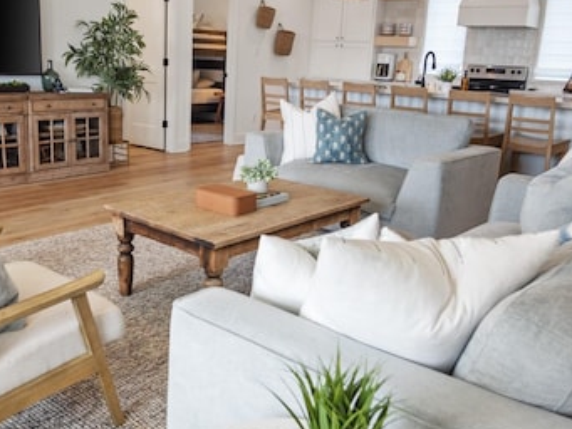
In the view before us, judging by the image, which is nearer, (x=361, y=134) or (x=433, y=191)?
(x=433, y=191)

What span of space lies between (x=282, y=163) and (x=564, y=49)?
477cm

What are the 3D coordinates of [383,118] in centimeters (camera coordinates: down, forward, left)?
(-69, 431, -68)

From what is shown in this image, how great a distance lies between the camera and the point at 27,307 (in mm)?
1544

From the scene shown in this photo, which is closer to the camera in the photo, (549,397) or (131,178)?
(549,397)

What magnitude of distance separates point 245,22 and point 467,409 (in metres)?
7.38

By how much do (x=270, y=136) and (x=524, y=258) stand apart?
3238 mm

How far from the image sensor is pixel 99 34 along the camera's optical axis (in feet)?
19.1

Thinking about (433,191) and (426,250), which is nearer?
(426,250)

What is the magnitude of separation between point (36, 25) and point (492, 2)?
17.0 feet

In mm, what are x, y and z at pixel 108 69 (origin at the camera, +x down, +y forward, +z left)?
(-1459, 5754, 1790)

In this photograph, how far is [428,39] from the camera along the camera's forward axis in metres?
8.37

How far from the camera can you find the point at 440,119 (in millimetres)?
4112

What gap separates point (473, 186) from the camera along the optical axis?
155 inches

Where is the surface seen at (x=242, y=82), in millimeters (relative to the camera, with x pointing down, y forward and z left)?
(-1790, 7965, 606)

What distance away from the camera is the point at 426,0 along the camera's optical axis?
8.25 m

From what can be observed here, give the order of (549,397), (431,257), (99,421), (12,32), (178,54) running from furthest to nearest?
(178,54), (12,32), (99,421), (431,257), (549,397)

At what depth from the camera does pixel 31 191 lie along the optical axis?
4970 mm

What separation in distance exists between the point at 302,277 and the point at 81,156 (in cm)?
483

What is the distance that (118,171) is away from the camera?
6.00 metres

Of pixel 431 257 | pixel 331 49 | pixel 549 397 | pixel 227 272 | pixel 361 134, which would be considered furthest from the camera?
pixel 331 49

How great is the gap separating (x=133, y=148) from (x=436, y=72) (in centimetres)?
426

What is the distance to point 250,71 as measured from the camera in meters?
8.05
